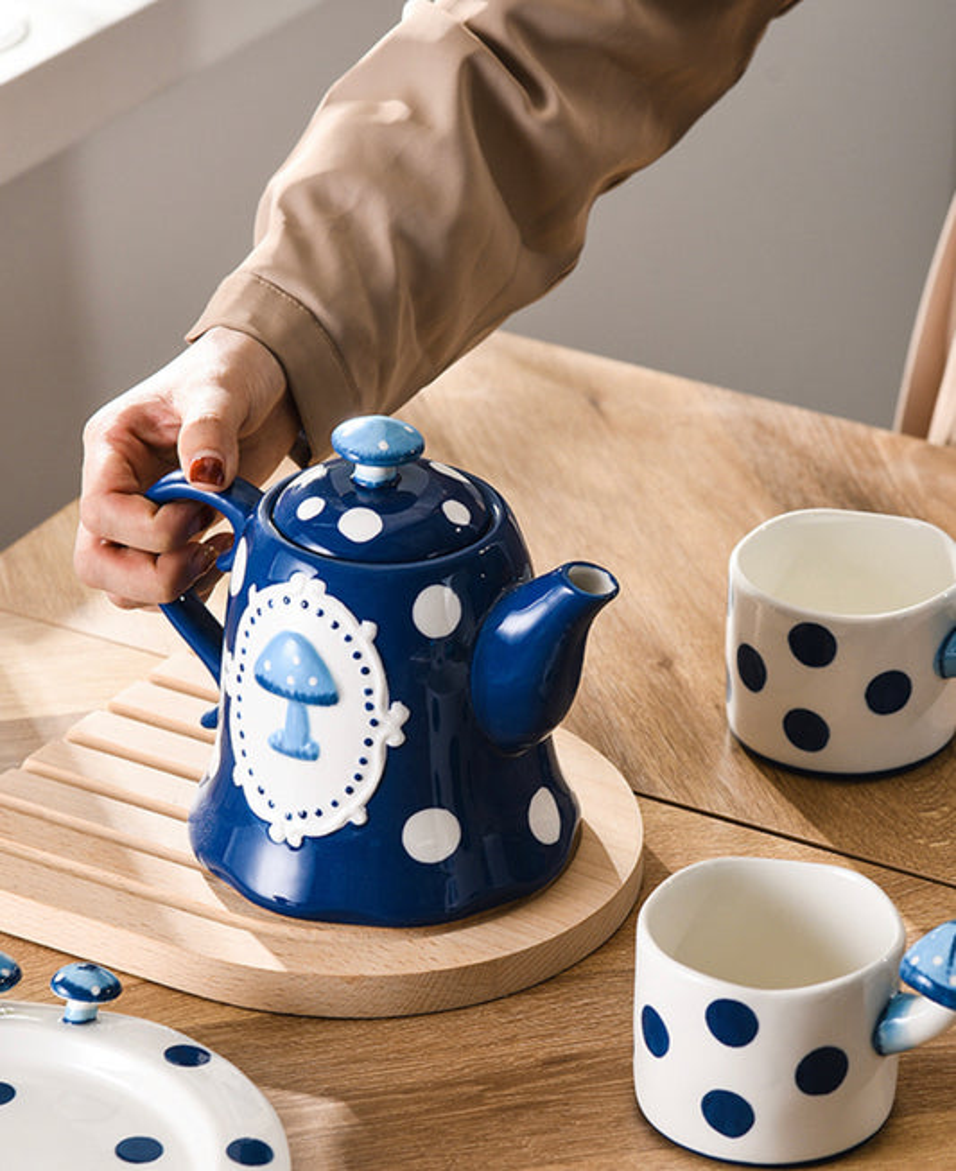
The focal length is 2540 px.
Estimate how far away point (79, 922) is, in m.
0.95
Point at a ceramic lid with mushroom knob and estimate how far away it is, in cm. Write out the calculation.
Location: (381, 499)
Opposite edges: (280, 494), (488, 506)
Span in pixels = sqrt((488 - 280)^2 + (506 - 494)^2) = 208 px
Physical span ≈ 7.6 cm
Depth = focal length * physical span / span in pixels = 2540 * 7.6 / 208 = 92.8 cm
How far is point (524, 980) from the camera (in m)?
0.95
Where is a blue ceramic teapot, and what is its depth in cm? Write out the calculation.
Location: (384, 689)
Opposite edges: (366, 416), (402, 926)
Span in pixels = sqrt((402 - 366)^2 + (926 - 416)^2) = 511 px
Physical span ≈ 18.5 cm
Depth = focal length * physical span / span in pixels = 2540 * 18.5 / 511 = 92.0 cm
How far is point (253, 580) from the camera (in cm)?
92.9
